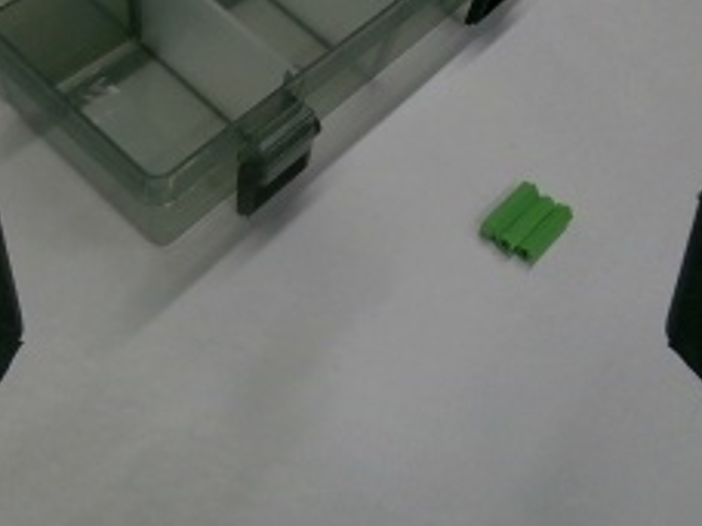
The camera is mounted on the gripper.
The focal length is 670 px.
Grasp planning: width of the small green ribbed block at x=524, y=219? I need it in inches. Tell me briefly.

The true width of the small green ribbed block at x=524, y=219 is 0.8 inches.

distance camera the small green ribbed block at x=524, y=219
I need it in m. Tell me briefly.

The small green ribbed block at x=524, y=219 lies at roughly 0.210 metres from the camera.

